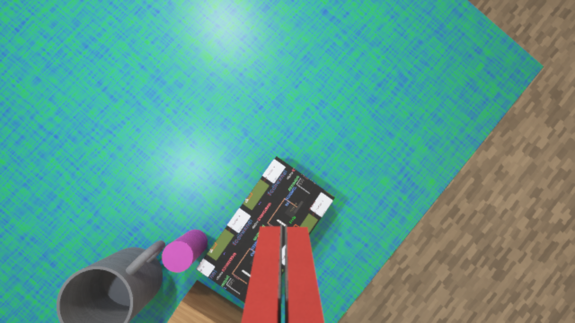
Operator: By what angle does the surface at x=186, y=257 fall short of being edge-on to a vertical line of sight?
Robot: About 90°
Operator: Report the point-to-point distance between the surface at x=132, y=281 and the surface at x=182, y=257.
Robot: About 6 cm
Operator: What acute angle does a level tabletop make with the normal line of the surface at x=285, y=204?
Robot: About 90°
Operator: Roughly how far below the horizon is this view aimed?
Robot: About 86°
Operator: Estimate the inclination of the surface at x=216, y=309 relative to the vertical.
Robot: About 0°
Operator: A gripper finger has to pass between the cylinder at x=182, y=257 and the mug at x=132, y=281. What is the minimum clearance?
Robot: About 1 cm
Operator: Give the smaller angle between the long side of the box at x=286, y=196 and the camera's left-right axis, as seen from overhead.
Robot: About 55°
